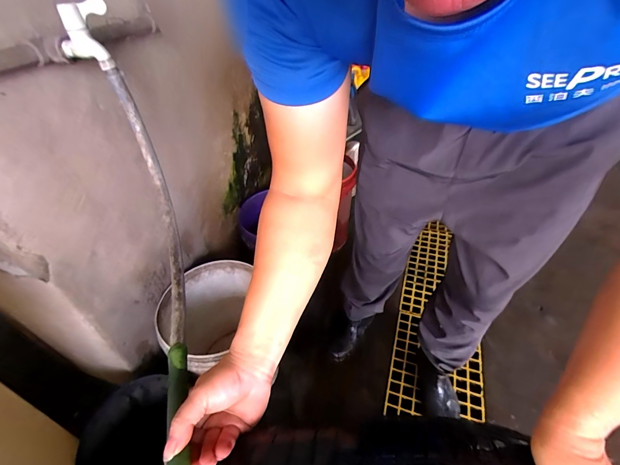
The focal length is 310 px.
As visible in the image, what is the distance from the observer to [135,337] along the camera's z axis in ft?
2.464

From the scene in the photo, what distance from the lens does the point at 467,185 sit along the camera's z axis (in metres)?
0.529

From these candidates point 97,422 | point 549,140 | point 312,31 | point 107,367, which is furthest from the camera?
point 107,367

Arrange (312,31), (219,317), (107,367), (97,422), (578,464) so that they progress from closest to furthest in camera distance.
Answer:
(312,31)
(578,464)
(97,422)
(107,367)
(219,317)

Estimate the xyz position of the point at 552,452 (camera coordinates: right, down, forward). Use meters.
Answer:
(0.231, 0.211, 0.295)

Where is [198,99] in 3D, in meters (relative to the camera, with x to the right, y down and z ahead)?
(-0.312, -0.367, 0.855)

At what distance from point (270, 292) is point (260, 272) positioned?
0.107 ft

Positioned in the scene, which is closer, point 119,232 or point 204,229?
point 119,232

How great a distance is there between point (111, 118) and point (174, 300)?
42.4 cm

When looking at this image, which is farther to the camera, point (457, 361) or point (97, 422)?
point (457, 361)

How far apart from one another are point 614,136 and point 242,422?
58.9 centimetres

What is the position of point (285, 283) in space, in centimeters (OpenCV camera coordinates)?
(-3.2, 6.4, 37.3)

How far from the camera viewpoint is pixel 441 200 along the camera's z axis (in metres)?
0.565

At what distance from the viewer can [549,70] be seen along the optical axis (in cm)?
21.9

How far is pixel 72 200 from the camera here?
1.841ft

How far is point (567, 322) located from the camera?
110.1 cm

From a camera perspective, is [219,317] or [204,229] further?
[219,317]

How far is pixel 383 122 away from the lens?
0.513 m

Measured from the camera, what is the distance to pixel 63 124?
533 mm

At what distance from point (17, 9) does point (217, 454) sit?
67.9cm

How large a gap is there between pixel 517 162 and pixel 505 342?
2.647ft

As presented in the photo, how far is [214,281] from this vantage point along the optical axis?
0.936m

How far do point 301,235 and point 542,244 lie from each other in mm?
419
